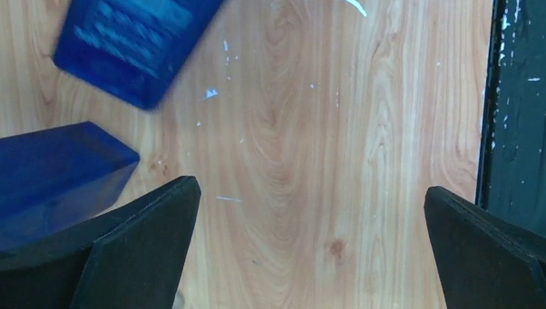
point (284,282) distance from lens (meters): 0.36
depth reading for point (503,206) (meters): 0.31
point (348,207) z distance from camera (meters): 0.34
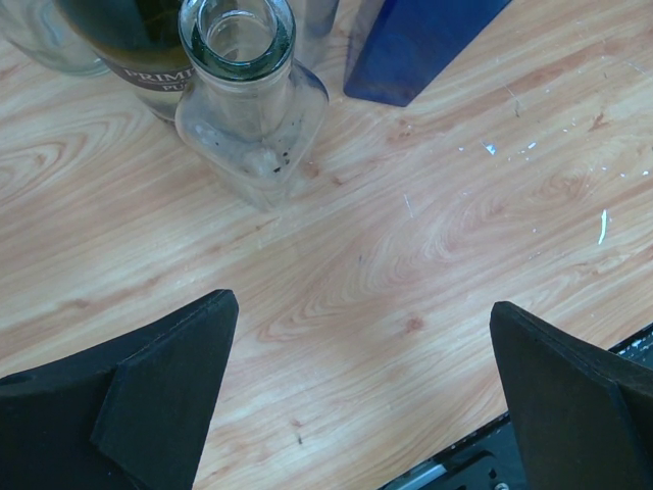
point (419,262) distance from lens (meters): 0.38
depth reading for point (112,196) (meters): 0.36
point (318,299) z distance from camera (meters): 0.38
